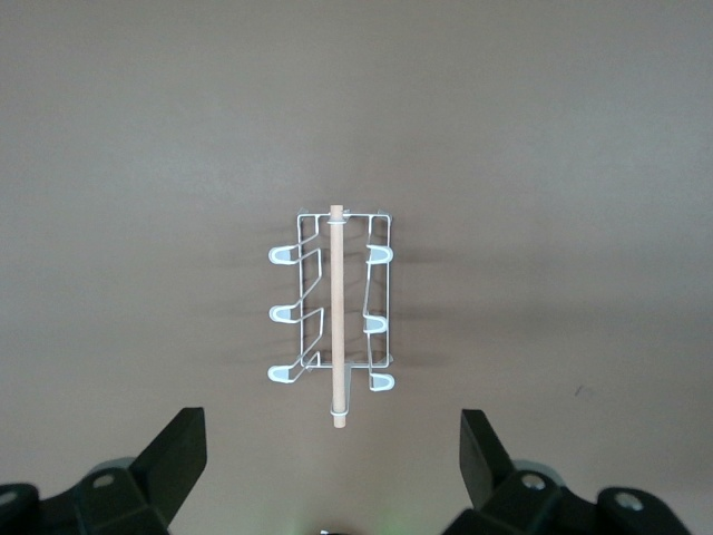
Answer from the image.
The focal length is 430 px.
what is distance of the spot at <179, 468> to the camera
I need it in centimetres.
13.0 cm
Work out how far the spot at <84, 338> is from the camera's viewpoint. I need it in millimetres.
662 mm
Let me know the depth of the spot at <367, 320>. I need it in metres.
0.488 m
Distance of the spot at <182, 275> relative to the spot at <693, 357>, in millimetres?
784 mm
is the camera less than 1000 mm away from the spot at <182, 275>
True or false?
True
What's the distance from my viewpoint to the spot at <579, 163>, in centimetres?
61.1 cm
